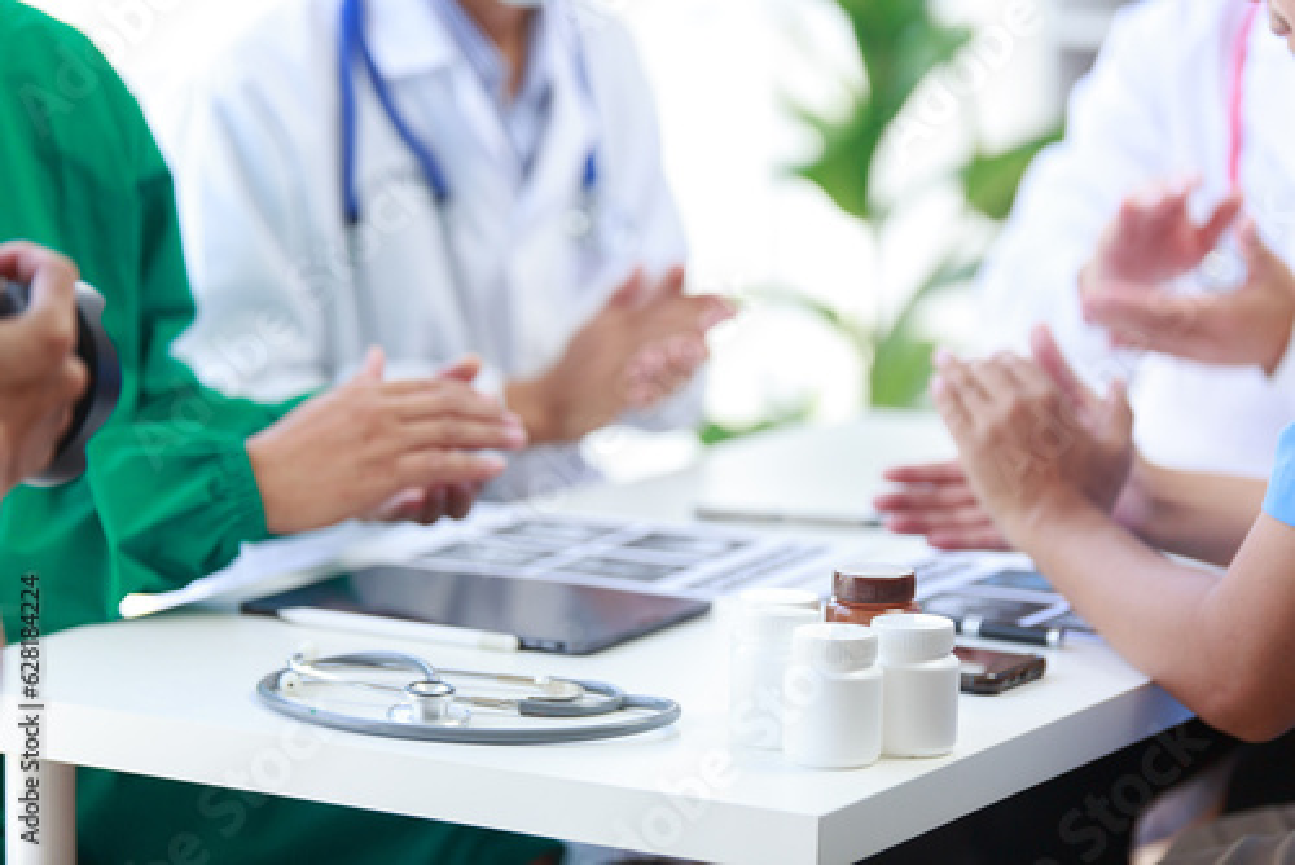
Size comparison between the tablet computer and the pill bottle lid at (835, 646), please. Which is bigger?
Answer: tablet computer
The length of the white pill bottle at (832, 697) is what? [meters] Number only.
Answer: 0.07
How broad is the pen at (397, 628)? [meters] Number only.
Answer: 0.01
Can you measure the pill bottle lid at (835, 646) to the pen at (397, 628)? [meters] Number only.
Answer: 0.35
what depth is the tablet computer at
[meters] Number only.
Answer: 1.66
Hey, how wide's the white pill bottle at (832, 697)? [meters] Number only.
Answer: 0.04
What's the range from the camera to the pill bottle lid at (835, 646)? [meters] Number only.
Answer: 1.33
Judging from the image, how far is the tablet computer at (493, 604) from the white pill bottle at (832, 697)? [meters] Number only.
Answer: 0.37
